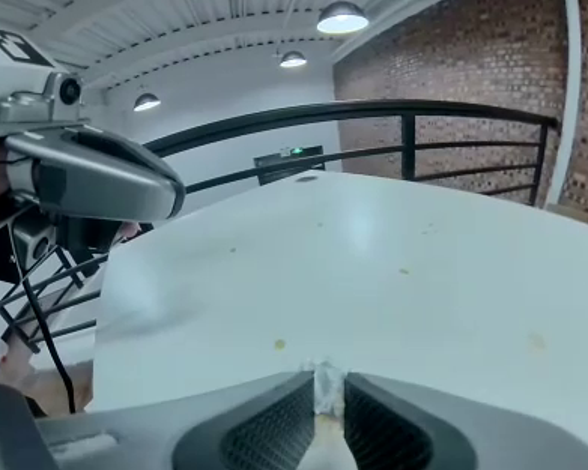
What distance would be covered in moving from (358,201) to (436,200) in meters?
0.137

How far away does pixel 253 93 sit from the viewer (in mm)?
4936

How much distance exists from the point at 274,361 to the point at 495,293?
194mm

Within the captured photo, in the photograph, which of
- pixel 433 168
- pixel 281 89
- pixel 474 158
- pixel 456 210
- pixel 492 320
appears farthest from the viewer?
pixel 281 89

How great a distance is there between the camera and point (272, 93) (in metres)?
5.029

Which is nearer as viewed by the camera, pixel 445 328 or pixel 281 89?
pixel 445 328

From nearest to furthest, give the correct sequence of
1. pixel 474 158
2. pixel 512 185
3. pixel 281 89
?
pixel 512 185 → pixel 474 158 → pixel 281 89

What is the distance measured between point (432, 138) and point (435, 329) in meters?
3.345

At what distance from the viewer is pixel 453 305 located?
15.1 centimetres

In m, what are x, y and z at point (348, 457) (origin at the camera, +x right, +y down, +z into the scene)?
(0.023, 0.113, 0.082)

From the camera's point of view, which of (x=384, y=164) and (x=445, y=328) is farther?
(x=384, y=164)

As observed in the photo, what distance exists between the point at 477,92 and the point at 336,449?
9.775 feet

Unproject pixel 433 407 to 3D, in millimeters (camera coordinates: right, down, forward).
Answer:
(45, 57, 54)

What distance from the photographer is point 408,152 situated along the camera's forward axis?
1.042 meters

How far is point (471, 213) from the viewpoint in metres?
0.279

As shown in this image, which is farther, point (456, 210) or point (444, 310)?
point (456, 210)

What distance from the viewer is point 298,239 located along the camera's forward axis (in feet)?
1.021

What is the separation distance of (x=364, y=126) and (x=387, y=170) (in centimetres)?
113.1

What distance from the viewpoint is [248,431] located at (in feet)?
0.190

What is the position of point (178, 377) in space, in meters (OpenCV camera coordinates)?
(-0.093, 0.106, 0.151)

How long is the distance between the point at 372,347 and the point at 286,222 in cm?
26.2

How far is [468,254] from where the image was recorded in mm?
203

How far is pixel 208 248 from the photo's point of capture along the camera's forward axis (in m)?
0.351
